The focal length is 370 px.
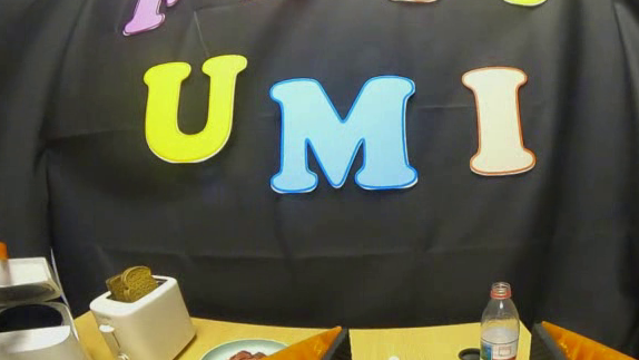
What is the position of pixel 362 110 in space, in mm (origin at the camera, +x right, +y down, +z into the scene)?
(96, -183, 821)

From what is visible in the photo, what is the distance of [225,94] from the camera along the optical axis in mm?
893

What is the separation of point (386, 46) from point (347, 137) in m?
0.279

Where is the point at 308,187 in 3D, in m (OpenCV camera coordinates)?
(-0.026, 0.020, 0.839)

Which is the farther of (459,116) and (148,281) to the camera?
(459,116)

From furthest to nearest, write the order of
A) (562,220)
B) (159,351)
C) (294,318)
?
(294,318) → (562,220) → (159,351)

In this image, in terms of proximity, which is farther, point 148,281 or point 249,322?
point 249,322

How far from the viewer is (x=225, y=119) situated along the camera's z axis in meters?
0.891

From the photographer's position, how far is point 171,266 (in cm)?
91.8

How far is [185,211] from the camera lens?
90.9 centimetres

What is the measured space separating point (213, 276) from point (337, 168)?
46.3 cm

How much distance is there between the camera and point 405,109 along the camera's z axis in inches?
31.70

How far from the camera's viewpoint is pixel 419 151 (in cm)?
79.5

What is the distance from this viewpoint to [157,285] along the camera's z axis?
662 mm

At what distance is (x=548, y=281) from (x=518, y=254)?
0.113 m

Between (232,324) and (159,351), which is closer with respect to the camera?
(159,351)

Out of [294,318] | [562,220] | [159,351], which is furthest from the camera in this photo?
[294,318]

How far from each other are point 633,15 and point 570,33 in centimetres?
21.2

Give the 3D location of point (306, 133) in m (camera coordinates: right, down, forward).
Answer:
(-0.033, -0.124, 0.843)

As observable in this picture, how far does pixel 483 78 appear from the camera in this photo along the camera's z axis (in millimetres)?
760

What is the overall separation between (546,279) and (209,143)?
0.929 m

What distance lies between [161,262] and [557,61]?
1.225 metres

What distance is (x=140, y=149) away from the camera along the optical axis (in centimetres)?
93.3
